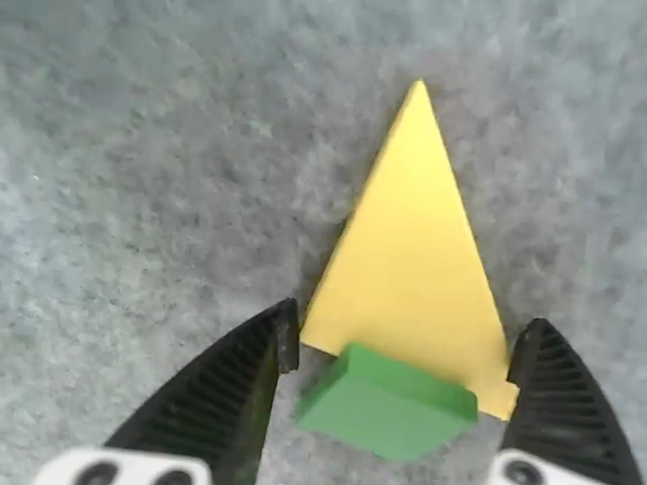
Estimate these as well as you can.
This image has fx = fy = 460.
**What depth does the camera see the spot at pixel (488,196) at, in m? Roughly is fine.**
The camera is 0.11 metres from the spot at pixel (488,196).

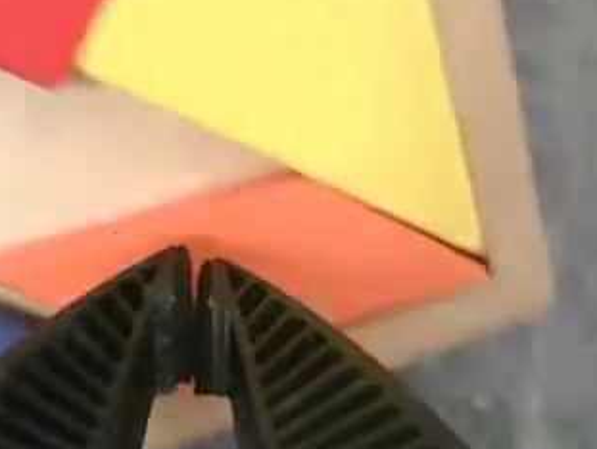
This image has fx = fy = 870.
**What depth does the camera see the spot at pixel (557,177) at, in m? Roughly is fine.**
The camera is 0.15 metres from the spot at pixel (557,177).

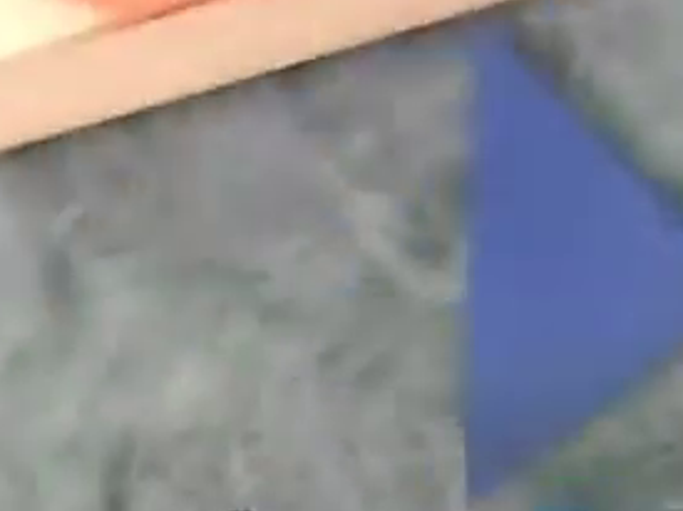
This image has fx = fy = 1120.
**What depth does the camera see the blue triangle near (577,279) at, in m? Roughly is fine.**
The camera is 0.15 metres from the blue triangle near (577,279).

